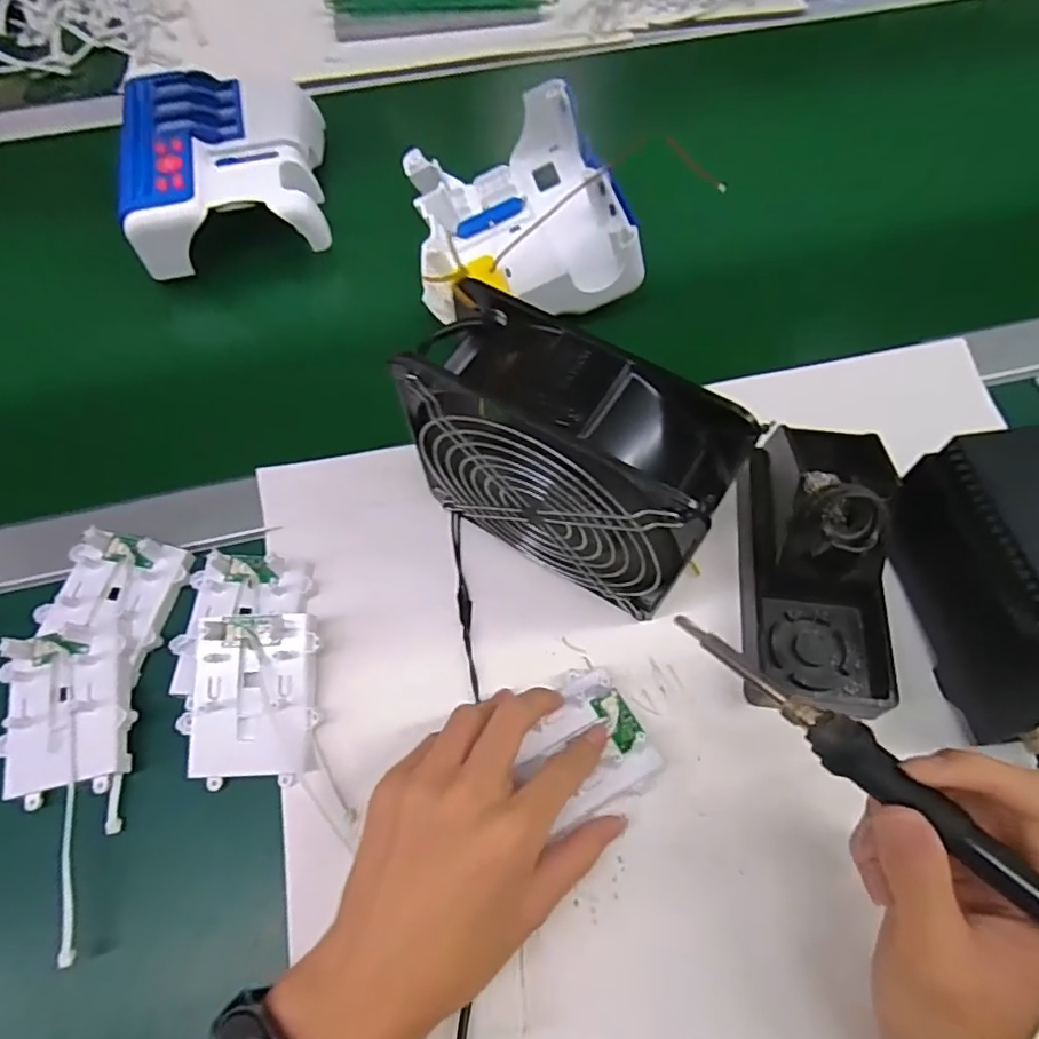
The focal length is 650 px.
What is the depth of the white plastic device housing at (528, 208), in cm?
46.2
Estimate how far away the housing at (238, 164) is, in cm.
49.9
